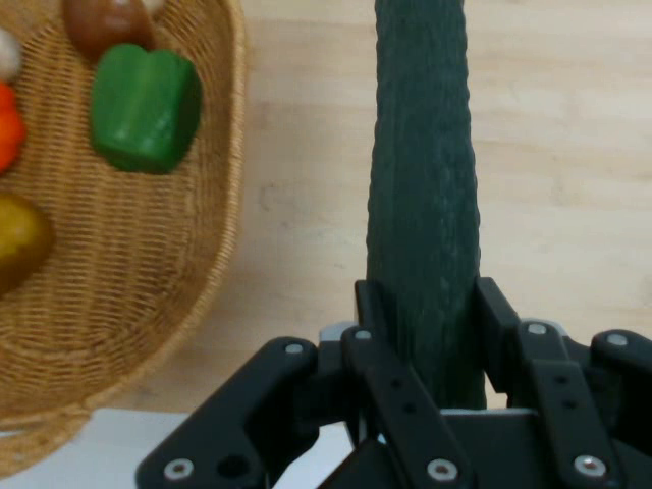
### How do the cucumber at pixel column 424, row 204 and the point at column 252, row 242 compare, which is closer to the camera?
the cucumber at pixel column 424, row 204

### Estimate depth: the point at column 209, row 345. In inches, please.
16.9 in

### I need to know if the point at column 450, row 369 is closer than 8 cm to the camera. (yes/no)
no

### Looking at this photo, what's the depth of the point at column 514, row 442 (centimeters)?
10.9 cm

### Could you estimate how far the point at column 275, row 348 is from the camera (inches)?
5.7 in

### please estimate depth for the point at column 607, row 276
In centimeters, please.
43.5 cm

